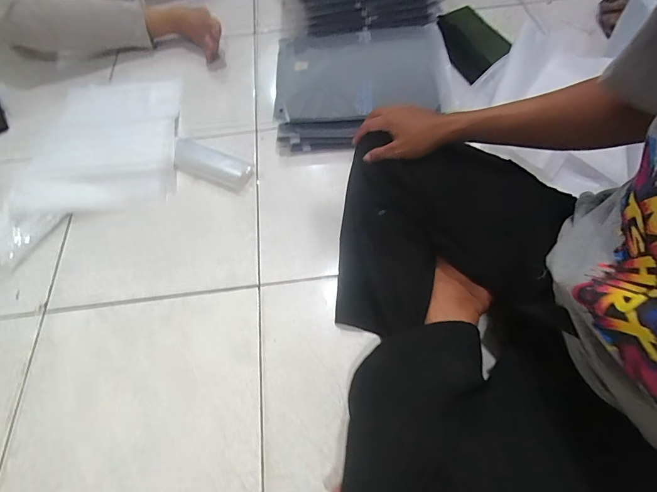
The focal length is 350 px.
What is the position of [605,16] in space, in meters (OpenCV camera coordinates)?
(0.734, -0.609, 0.927)

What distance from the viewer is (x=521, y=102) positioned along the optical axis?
474 mm

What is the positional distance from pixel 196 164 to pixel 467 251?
0.59 meters

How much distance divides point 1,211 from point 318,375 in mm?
737

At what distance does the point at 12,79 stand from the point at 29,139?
312 millimetres

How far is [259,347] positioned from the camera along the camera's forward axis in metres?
0.60

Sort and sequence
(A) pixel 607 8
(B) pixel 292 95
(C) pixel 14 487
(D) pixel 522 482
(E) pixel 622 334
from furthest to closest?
(A) pixel 607 8
(B) pixel 292 95
(C) pixel 14 487
(D) pixel 522 482
(E) pixel 622 334

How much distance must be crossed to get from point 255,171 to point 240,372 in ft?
1.36

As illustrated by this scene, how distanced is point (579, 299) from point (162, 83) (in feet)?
3.29

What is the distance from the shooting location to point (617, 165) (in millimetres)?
653

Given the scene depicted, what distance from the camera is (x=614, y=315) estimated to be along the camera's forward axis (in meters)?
0.27

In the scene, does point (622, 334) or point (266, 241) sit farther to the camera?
point (266, 241)

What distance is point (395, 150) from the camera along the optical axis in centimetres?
53.7

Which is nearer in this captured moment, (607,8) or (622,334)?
(622,334)

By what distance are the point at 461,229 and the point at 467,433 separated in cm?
28.1

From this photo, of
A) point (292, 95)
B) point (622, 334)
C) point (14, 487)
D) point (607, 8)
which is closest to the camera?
point (622, 334)

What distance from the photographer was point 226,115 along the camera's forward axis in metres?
0.87

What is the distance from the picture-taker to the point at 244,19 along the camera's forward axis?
1.31 metres

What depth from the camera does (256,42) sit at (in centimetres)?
100.4

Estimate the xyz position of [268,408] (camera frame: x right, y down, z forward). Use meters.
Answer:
(-0.094, 0.257, 0.550)

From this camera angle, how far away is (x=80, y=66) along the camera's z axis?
3.246ft

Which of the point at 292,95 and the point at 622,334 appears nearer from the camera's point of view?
the point at 622,334

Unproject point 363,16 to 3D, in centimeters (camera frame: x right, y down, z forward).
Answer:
(9.1, -59.1, 90.0)
